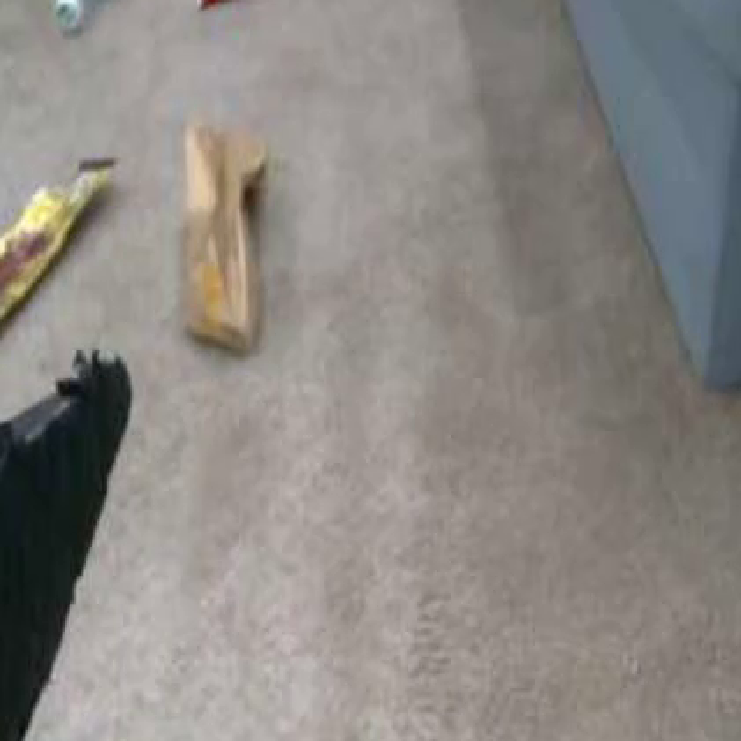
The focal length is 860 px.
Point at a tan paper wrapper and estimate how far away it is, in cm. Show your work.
Pixel: (222, 231)
Edges: (221, 347), (226, 130)
Span in the image = √((226 − 221)² + (347 − 130)²) = 217 px
Actual span ≈ 17.5 cm
Depth = focal length × actual span ÷ span in the image = 860 × 17.5 ÷ 217 = 69.4 cm
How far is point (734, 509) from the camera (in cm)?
52.5
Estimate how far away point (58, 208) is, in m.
0.80
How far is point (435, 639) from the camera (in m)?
0.49
